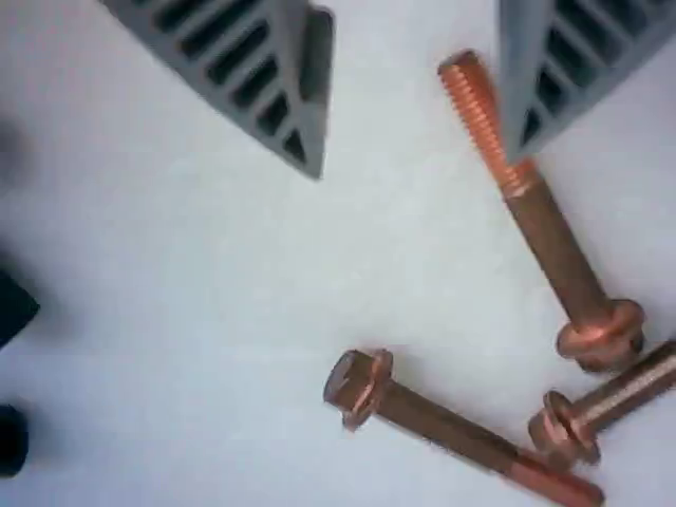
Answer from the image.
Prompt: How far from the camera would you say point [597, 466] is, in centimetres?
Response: I'd say 19 centimetres.

